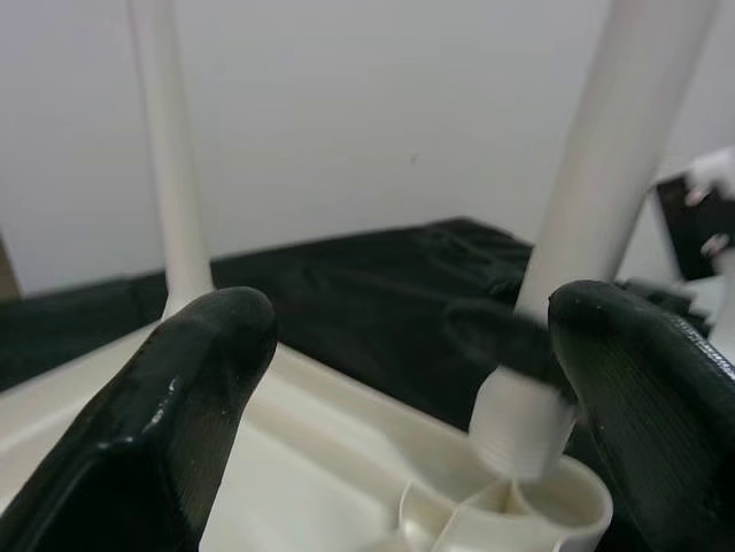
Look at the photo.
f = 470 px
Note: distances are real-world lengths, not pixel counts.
- measured distance pixel (643, 499) to pixel (381, 512): 21.5 cm
- pixel (484, 204) ↔ pixel (441, 247) distance: 11.4 cm
- pixel (484, 204) behind pixel (643, 499) (depth): 76.0 cm
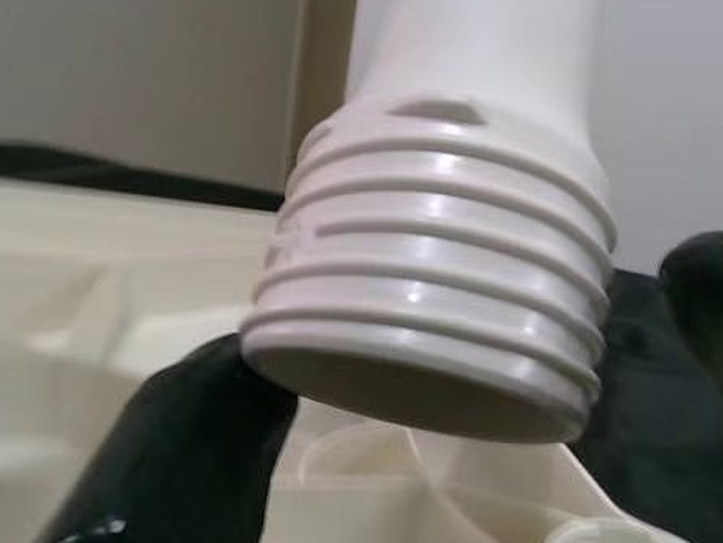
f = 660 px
- measured distance pixel (377, 228) to pixel (550, 291): 1.9 cm
- pixel (574, 174) ↔ pixel (568, 103) distance: 1.6 cm
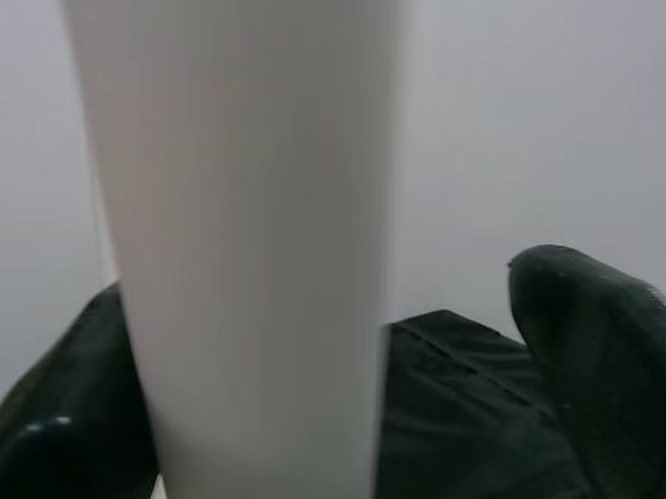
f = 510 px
- measured distance pixel (132, 316) to pixel (605, 321): 6.2 cm
- pixel (134, 320) ↔ pixel (265, 480) distance: 2.6 cm
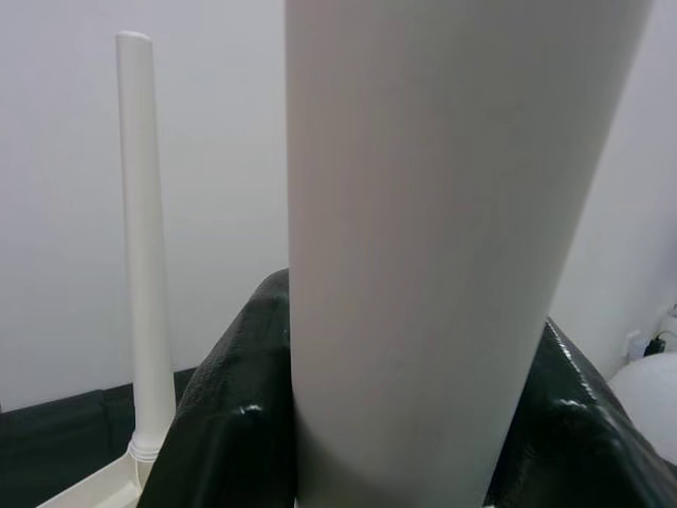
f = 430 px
- measured distance pixel (307, 465) to pixel (23, 405): 55.0 cm
- pixel (590, 167) ↔ pixel (219, 180) distance: 49.1 cm
